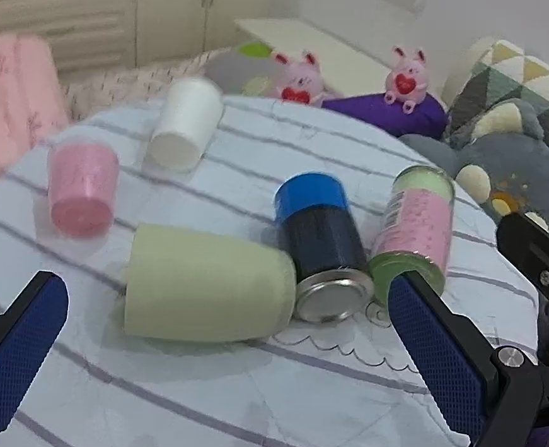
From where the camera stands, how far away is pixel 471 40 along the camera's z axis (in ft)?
3.52

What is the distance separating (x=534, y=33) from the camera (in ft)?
2.84

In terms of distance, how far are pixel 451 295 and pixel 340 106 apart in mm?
629

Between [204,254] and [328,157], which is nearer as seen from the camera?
[204,254]

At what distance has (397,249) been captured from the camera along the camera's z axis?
279 mm

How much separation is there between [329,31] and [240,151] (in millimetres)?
1497

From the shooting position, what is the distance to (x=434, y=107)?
0.96 meters

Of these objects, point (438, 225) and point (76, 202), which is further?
point (438, 225)

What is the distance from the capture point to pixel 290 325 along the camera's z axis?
28.3cm

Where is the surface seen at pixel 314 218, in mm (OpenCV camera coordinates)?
(30, -3, 288)

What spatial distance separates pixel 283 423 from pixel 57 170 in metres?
0.26

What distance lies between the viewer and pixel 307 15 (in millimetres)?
1734

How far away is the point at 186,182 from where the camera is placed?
37.7 centimetres

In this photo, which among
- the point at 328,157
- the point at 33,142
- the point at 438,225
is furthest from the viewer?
the point at 33,142

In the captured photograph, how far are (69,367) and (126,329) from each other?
54 millimetres

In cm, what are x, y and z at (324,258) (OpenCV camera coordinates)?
(3.3, 2.4, 26.0)

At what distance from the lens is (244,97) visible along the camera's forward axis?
52.8 cm

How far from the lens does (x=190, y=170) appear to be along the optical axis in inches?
15.32

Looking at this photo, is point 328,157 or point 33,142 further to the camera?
point 33,142

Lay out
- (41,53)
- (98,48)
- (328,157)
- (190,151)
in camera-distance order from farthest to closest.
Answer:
(98,48), (41,53), (328,157), (190,151)

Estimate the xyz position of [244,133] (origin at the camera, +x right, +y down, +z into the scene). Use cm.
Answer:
(-3.5, -10.8, 45.9)

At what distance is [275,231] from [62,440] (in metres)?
0.25

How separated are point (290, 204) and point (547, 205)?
2.248 feet
